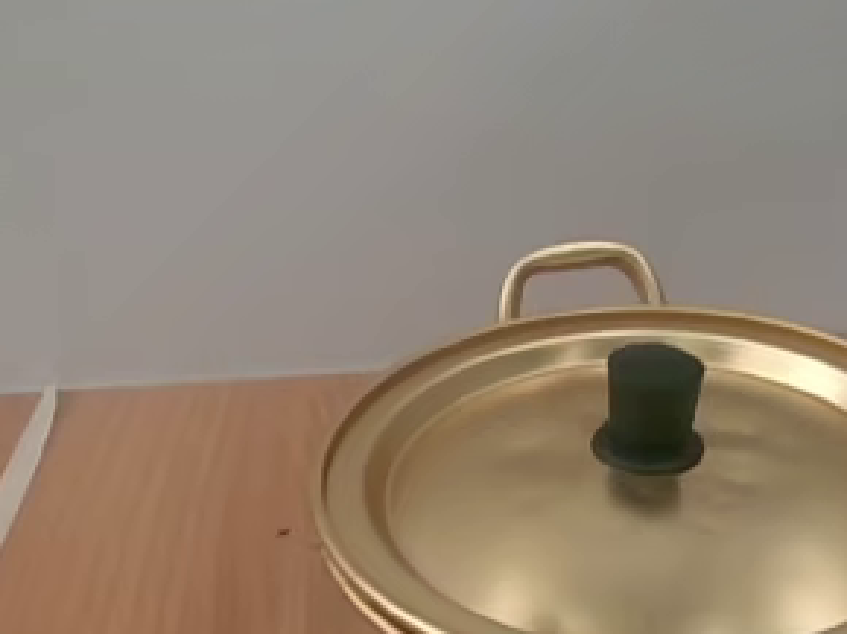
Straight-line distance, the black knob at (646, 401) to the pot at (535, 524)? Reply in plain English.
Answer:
I'd say 39 mm.
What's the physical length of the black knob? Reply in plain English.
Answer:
Around 32 mm long.
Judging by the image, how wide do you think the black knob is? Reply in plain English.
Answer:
Something like 21 mm.
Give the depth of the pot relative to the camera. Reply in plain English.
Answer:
It's about 265 mm away.
